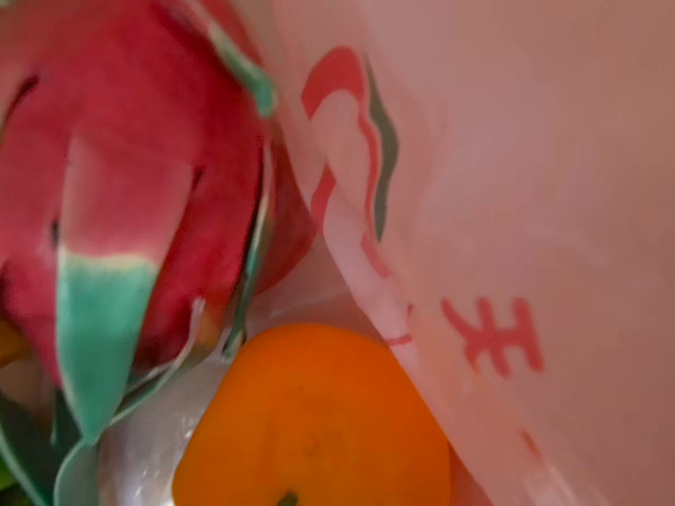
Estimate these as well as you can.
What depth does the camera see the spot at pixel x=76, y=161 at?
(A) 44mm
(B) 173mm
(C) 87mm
(C) 87mm

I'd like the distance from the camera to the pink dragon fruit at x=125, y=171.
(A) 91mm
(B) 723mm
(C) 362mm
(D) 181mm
(A) 91mm

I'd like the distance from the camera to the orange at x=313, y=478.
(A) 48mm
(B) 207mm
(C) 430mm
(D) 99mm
(D) 99mm

